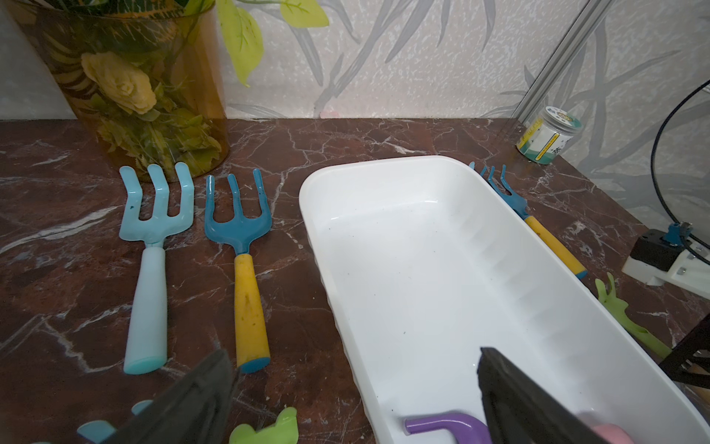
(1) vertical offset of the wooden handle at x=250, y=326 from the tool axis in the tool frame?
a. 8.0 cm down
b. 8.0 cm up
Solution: a
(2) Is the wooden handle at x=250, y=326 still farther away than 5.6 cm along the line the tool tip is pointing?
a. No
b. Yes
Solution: b
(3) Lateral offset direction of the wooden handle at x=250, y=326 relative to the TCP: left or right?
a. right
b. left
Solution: b
